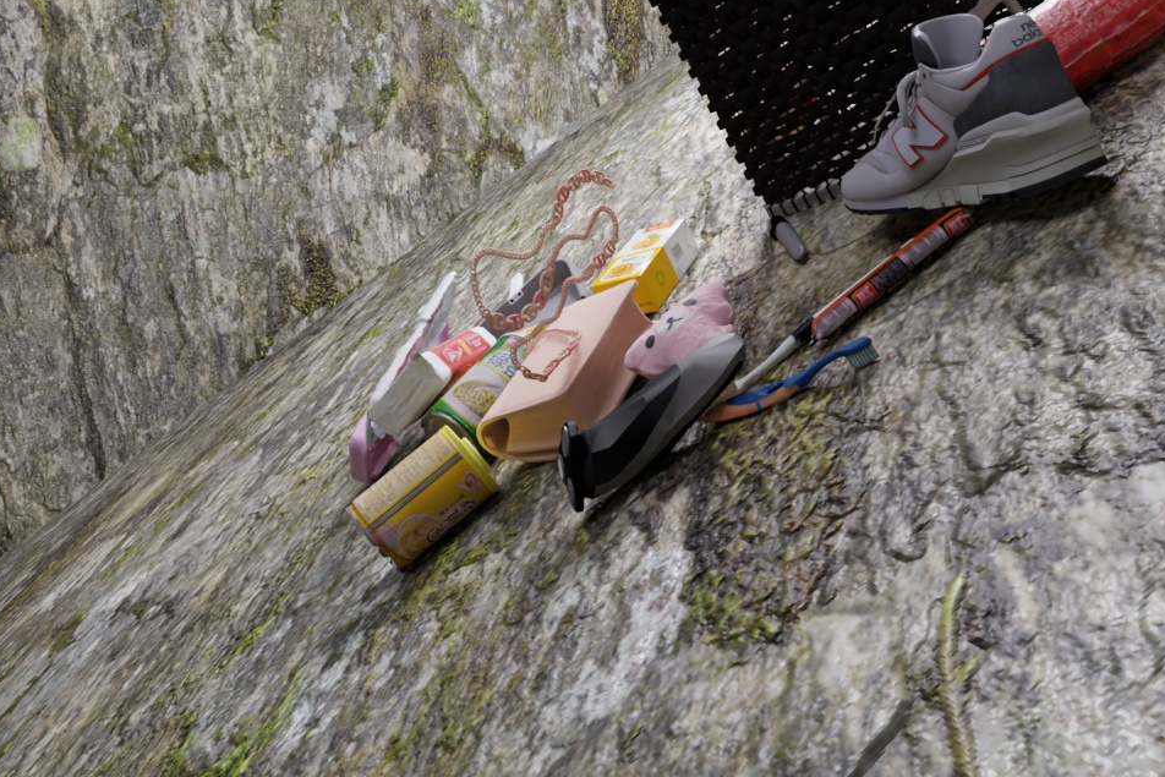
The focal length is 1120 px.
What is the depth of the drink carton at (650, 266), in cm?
111.3
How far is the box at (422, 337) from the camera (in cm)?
116.1
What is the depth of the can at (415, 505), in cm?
88.8
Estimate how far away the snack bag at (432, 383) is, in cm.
109.7
